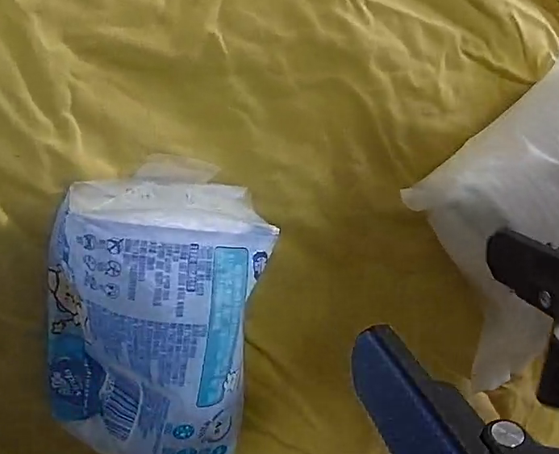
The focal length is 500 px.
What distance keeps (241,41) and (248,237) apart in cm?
7.0

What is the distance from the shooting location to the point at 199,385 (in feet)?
0.481

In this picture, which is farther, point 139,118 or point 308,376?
point 308,376

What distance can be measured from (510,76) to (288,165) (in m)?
0.116

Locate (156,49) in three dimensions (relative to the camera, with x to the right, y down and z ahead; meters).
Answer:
(-0.040, -0.061, 0.161)

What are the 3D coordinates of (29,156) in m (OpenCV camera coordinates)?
(-0.084, -0.023, 0.153)

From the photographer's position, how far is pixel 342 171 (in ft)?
0.610

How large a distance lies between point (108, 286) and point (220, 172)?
5.8 cm

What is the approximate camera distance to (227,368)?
150mm

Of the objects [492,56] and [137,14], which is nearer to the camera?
[137,14]

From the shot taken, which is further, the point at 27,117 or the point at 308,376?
the point at 308,376

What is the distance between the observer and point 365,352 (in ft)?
0.369

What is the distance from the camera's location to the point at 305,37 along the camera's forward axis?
0.176m

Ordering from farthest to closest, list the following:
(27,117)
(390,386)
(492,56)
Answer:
(492,56)
(27,117)
(390,386)

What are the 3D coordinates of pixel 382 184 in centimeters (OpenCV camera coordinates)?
(4.0, -1.6, 19.2)

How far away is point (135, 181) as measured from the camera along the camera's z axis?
16.2 cm

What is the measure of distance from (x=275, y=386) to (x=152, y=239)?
0.282ft

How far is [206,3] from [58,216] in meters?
0.091

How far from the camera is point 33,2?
146 mm

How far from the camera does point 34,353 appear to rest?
164 millimetres

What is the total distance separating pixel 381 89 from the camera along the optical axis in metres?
0.186

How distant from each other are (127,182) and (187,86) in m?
0.039

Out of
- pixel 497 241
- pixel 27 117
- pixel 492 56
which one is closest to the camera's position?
pixel 27 117
